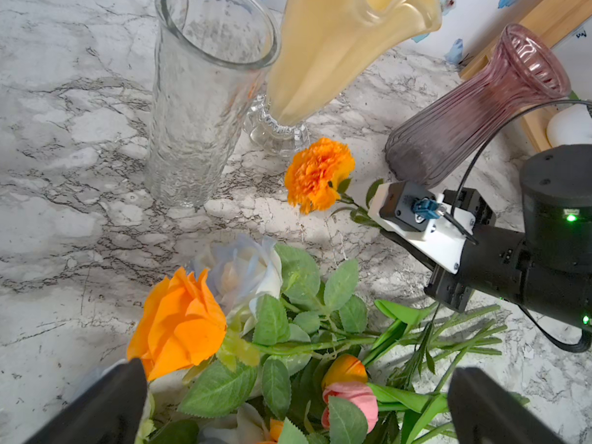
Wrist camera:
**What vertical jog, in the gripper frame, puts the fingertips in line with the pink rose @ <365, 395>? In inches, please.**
5in down

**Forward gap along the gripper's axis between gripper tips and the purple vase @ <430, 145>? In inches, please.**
14in

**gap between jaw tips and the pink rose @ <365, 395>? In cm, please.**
17cm

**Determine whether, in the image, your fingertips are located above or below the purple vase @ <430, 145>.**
Below

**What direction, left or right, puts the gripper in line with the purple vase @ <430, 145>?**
Right

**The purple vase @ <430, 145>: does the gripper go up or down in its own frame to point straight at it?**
Down

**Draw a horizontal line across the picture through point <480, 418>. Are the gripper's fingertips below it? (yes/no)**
No

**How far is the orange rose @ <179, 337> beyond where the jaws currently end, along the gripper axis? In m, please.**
0.08m

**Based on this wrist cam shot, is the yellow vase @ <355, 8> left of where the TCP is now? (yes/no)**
No

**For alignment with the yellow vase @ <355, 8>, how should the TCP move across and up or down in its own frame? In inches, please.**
2in right, then 4in up

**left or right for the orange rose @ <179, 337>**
Left

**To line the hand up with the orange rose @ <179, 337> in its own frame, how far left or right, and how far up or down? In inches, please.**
3in left, then 3in down

